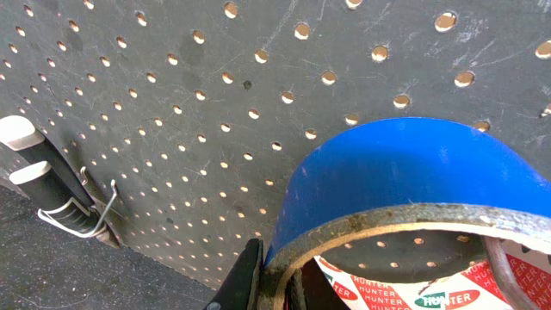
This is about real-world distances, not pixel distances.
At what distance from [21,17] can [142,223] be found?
16.6 cm

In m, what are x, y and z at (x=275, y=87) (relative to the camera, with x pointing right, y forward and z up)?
(0.001, 0.113, 0.028)

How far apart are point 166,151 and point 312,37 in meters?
0.109

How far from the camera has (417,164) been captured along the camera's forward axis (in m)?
0.067

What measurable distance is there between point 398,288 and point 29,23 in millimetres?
214

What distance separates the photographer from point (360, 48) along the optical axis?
0.093 meters

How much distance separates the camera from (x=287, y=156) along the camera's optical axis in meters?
0.134

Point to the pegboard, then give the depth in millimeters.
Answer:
(172, 86), 131 millimeters

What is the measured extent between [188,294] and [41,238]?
0.170 meters

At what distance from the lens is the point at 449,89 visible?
0.300 feet

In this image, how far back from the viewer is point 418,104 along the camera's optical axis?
0.322 feet

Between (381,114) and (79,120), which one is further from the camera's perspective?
(79,120)

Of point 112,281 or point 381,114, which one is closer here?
point 381,114

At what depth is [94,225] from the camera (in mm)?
200

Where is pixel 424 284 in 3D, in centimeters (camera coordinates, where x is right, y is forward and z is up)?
(6.7, 12.4, -5.6)

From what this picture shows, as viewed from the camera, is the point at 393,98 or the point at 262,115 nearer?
the point at 393,98

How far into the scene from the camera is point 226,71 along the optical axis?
0.380 feet

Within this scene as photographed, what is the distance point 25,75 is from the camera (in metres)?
0.164
